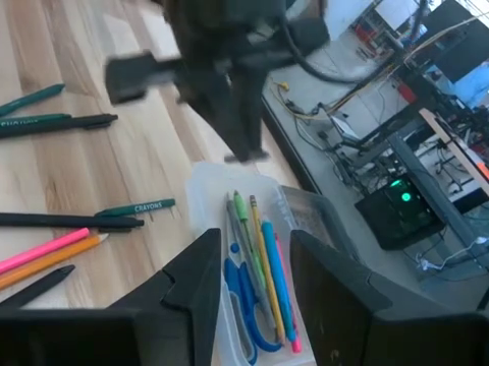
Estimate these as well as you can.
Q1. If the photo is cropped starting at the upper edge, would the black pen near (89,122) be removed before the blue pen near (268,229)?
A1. yes

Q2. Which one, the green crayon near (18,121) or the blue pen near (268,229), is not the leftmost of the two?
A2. the blue pen

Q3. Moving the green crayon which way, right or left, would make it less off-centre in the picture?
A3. right

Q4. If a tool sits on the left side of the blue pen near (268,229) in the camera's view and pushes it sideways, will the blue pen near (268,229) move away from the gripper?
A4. yes

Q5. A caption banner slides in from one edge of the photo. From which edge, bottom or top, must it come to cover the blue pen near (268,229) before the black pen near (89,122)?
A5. bottom

